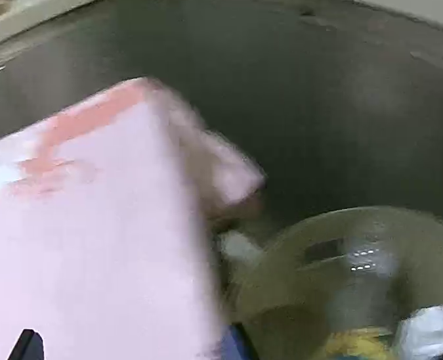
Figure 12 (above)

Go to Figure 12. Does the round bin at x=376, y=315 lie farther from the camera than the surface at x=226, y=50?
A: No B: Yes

A

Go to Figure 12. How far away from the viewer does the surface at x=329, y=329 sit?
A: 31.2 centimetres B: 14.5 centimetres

A

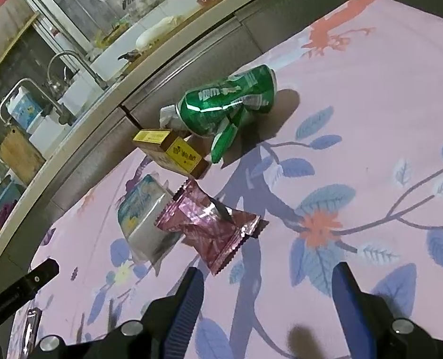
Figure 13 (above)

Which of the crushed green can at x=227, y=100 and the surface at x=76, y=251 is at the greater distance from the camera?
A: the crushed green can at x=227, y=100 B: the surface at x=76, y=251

B

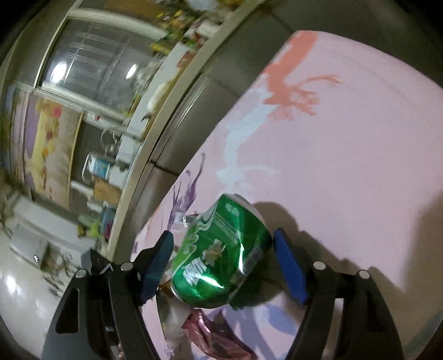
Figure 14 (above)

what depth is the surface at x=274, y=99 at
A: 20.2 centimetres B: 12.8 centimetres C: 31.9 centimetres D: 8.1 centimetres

A

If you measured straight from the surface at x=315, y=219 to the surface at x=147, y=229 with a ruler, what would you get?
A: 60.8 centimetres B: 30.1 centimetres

A

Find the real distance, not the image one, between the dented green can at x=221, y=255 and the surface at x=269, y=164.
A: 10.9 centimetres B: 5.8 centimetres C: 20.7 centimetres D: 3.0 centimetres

A

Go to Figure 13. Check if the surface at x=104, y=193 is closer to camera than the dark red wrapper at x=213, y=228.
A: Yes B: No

B

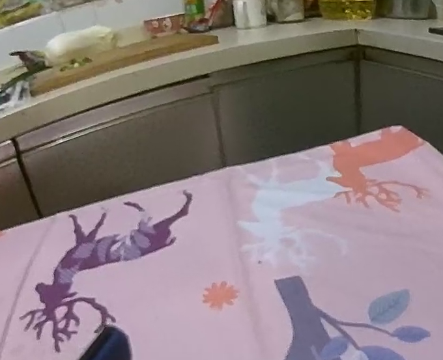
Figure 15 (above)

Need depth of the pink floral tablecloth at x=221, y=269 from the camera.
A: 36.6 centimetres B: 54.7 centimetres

A

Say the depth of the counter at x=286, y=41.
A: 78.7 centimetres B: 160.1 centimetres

A

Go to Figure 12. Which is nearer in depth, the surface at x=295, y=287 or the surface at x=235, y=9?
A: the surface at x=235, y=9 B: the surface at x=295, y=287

B

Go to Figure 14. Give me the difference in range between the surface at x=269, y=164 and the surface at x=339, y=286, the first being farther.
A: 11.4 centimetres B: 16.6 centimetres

A

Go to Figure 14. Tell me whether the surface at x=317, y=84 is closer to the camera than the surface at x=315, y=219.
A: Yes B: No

B

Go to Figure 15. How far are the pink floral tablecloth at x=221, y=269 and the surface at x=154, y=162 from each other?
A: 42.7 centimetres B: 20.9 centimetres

A

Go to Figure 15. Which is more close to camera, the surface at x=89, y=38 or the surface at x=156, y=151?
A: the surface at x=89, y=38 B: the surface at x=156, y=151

B

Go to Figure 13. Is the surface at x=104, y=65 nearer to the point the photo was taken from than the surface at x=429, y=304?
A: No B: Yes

A

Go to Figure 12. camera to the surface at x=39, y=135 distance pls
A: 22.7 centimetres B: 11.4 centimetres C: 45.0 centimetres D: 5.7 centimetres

C

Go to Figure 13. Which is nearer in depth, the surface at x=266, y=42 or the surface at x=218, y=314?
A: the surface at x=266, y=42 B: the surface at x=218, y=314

B

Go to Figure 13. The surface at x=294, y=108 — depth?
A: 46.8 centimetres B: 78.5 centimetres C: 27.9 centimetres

C

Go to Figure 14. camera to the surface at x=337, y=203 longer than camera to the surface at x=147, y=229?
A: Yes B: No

B

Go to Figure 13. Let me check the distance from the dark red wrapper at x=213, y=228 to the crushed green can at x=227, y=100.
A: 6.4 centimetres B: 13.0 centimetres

B

